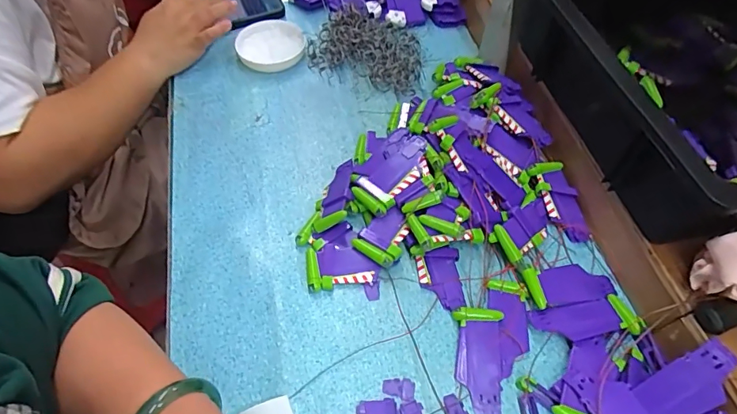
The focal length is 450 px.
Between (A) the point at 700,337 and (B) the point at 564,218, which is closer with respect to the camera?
(A) the point at 700,337

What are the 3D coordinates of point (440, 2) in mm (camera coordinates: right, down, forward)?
(99, -283, 649)

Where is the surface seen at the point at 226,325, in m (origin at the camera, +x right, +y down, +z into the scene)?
(-0.131, 0.110, 0.399)

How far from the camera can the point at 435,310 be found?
1.345 feet

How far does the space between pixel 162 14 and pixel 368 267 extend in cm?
41.1

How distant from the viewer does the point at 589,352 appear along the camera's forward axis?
37.5cm

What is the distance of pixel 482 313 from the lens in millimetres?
394

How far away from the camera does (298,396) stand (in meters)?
0.364

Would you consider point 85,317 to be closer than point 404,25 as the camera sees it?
Yes

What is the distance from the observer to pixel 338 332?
1.301ft

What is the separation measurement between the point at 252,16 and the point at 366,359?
0.508m

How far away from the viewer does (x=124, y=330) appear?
332 millimetres

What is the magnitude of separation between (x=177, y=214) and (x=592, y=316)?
0.419 m

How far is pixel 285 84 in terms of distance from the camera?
0.596 meters

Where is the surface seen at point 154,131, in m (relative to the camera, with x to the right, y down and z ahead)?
(-0.342, -0.120, 0.708)

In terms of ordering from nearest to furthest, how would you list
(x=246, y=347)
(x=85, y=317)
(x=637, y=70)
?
(x=85, y=317)
(x=246, y=347)
(x=637, y=70)

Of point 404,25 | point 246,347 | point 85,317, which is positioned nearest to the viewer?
point 85,317

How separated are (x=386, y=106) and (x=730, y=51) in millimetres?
383

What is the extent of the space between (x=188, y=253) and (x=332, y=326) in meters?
0.166

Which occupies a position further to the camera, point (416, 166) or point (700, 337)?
point (416, 166)

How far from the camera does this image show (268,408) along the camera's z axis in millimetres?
347

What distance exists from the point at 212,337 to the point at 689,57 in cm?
58.0

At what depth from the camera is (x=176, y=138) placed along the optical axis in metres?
0.529
